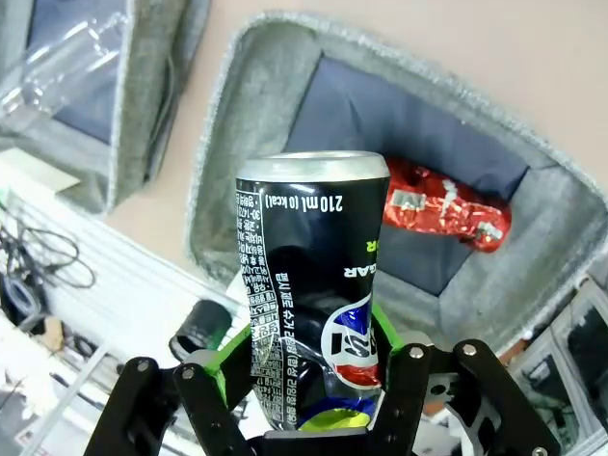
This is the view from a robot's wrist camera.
Operator: closer one? the red can at column 445, row 210 / the dark can at column 308, row 284
Robot: The dark can, it seems.
Operator: If I'm looking through this camera, how far away is the basket at column 249, row 120?
Robot: Around 0.268 m.
Operator: distance from the basket at column 249, row 120 to the red can at column 445, row 210?
Robot: Estimated: 0.167 m.
Operator: What's the camera's distance to the point at column 200, row 359?
Robot: That's 0.112 m.
Operator: Could you tell me how far apart the dark can at column 308, row 284 and the point at column 182, row 204 really are?
Robot: That's roughly 0.292 m.
Operator: Let me know whether the point at column 182, row 204 is farther from the camera than 0.6 m.
Robot: no
Operator: Distance, the point at column 200, row 359 to the point at column 225, row 205?
Robot: The distance is about 0.227 m.
